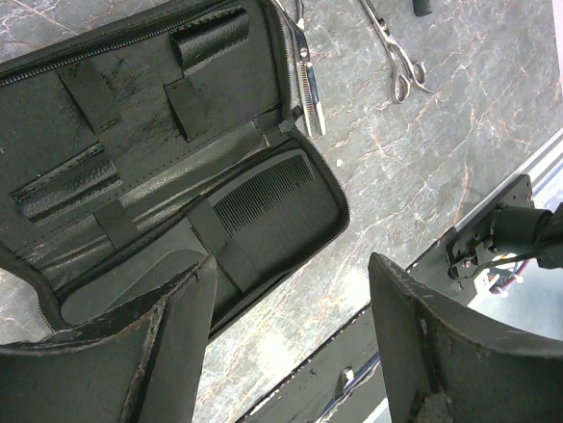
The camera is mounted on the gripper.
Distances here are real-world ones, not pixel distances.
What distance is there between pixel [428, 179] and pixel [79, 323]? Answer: Best guess: 366 mm.
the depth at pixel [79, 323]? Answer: It's roughly 239 mm from the lens.
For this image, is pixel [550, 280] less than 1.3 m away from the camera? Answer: yep
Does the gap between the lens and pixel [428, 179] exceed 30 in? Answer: nope
